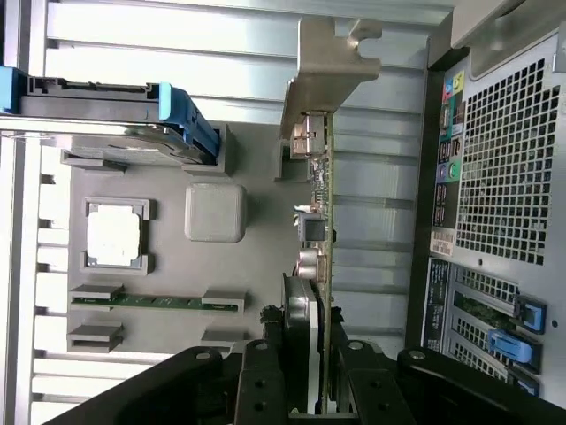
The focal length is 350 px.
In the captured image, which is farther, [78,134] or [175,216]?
[175,216]

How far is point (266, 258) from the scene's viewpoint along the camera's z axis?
1.018ft

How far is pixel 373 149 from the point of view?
31.3cm

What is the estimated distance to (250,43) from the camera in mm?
307

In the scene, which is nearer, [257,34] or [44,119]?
[44,119]

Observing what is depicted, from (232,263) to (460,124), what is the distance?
0.712ft

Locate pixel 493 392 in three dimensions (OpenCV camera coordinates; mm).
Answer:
(51, 43, 83)

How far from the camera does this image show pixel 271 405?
0.249 ft

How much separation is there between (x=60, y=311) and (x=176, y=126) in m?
0.251

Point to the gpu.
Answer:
(320, 203)

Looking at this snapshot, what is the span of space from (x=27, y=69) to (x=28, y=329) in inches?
9.24

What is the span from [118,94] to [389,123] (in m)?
0.232

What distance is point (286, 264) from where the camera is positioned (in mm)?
311

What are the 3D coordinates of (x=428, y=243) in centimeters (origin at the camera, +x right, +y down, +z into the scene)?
(12.7, 2.3, 30.1)

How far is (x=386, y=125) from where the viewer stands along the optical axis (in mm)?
312

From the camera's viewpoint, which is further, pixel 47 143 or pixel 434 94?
pixel 434 94

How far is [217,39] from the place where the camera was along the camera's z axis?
12.07 inches

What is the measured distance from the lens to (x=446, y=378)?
3.56 inches
